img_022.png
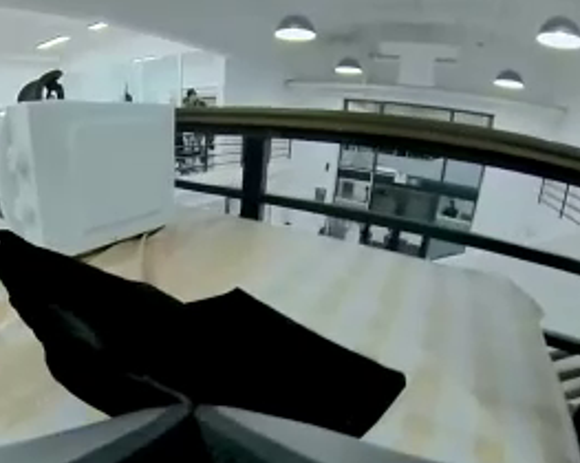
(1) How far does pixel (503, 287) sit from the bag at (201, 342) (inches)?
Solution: 21.0 inches
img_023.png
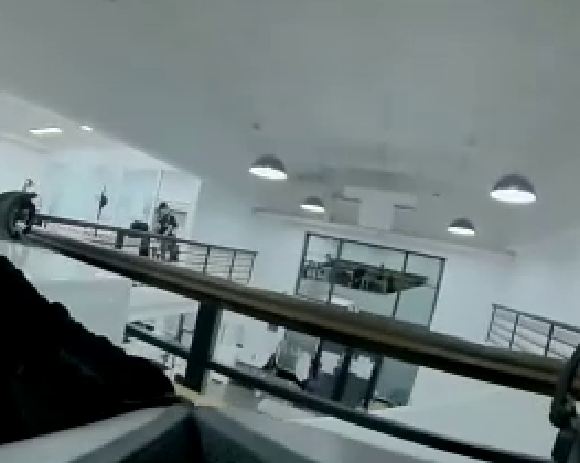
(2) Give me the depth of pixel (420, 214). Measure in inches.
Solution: 250.8 inches
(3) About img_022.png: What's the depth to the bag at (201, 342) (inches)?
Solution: 12.7 inches
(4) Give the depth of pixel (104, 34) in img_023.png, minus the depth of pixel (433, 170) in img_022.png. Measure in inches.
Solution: -162.9 inches
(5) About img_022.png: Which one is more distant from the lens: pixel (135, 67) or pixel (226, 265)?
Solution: pixel (135, 67)
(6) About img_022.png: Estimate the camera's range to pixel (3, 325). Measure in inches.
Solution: 11.0 inches
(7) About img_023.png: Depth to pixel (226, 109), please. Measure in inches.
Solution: 182.8 inches
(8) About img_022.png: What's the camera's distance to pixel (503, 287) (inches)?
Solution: 22.5 inches
